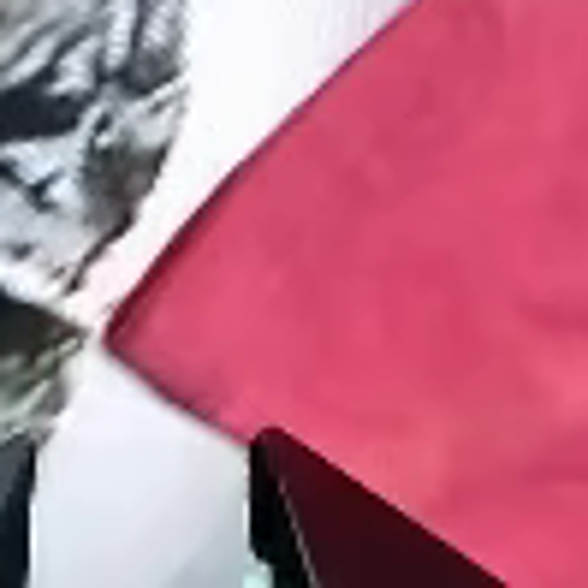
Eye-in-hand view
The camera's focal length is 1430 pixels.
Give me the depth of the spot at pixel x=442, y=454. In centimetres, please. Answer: 22.8 cm
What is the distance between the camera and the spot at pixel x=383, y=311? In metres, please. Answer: 0.203 m
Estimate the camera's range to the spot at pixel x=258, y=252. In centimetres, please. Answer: 18.4 cm
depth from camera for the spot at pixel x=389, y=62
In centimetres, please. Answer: 17.9 cm
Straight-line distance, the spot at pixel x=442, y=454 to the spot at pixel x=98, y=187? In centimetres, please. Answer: 8.7 cm
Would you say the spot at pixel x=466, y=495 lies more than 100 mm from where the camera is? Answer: yes
